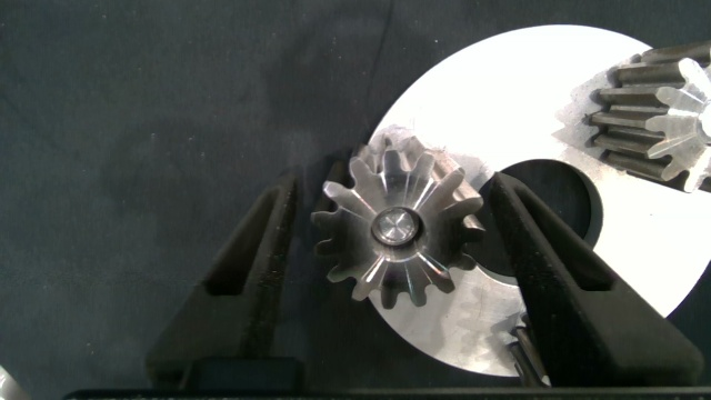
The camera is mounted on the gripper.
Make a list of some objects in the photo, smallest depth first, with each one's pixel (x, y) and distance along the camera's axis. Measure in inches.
1. silver metal gear: [657, 123], 3.9 in
2. silver metal gear: [407, 218], 4.2 in
3. silver round metal plate: [396, 226], 4.2 in
4. silver round metal plate: [503, 100], 4.9 in

